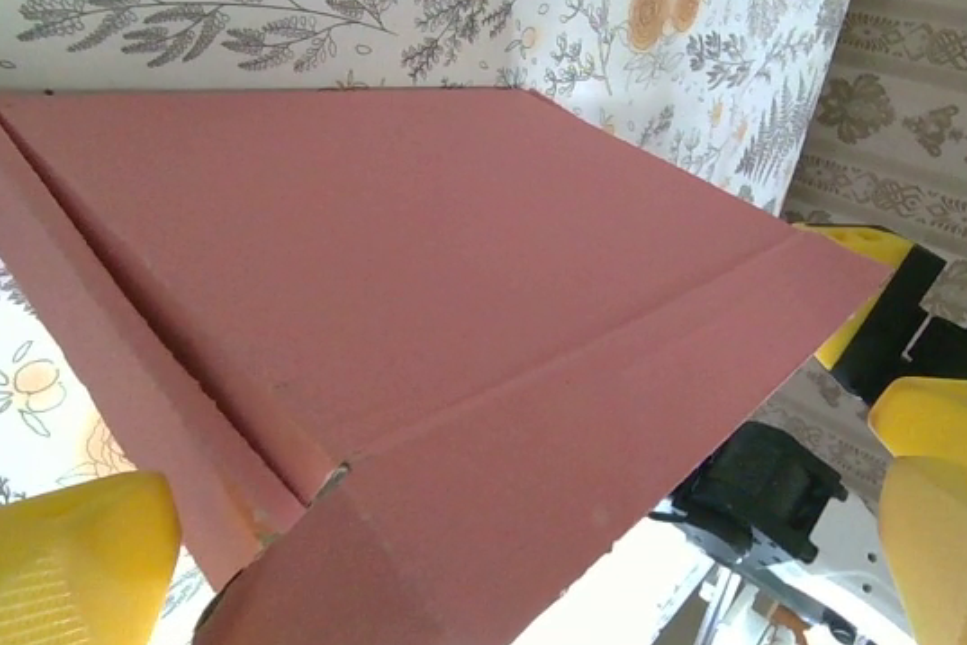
1. distance from camera to the paper box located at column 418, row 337? No need to be exact.
Depth: 12 cm.
2. Is the paper box on the gripper's line, within 3.6 cm? Return a boolean.
True
